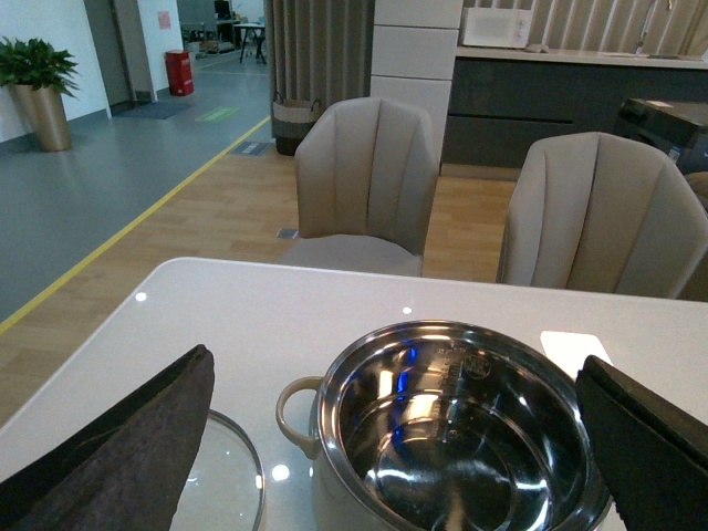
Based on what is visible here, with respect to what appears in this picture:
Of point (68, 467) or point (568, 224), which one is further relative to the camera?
point (568, 224)

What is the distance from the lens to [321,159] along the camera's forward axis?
1442mm

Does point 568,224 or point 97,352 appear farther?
point 568,224

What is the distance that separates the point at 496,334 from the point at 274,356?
1.040 feet

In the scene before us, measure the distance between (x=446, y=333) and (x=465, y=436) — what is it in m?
0.105

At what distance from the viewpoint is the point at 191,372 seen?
88 millimetres

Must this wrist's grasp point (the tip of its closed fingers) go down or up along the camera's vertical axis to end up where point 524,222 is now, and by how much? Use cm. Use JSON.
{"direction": "up", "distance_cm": 13.9}

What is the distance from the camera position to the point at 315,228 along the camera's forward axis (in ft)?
5.105

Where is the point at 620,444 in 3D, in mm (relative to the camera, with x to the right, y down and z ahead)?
(52, 34, 85)

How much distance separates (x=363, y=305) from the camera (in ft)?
2.417

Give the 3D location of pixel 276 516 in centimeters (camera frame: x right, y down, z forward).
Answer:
(-7.4, 23.6, 42.3)

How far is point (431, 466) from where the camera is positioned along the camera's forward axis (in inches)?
16.60

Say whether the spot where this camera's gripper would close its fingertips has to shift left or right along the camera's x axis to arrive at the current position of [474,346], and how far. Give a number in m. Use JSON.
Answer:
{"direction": "right", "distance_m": 0.113}

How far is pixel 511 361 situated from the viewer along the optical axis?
43.1cm

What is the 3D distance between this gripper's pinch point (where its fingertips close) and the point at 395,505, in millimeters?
348

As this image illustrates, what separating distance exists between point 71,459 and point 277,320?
64.1cm

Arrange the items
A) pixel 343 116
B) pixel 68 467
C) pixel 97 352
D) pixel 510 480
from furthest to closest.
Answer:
pixel 343 116, pixel 97 352, pixel 510 480, pixel 68 467

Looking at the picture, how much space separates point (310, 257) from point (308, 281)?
666 mm

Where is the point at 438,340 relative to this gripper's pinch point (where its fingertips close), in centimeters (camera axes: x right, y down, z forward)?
(7.7, 4.7, 34.3)

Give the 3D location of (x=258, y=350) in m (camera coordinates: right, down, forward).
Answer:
(-0.136, 0.113, 0.636)

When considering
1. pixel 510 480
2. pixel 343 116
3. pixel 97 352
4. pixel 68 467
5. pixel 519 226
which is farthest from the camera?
pixel 343 116

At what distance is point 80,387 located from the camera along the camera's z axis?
0.562 meters

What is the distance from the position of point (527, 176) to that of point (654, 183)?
1.006 ft

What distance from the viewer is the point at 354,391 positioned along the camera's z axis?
1.334 ft

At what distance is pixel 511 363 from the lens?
1.412 feet

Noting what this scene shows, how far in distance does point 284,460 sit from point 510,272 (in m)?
0.813

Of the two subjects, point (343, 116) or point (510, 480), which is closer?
point (510, 480)
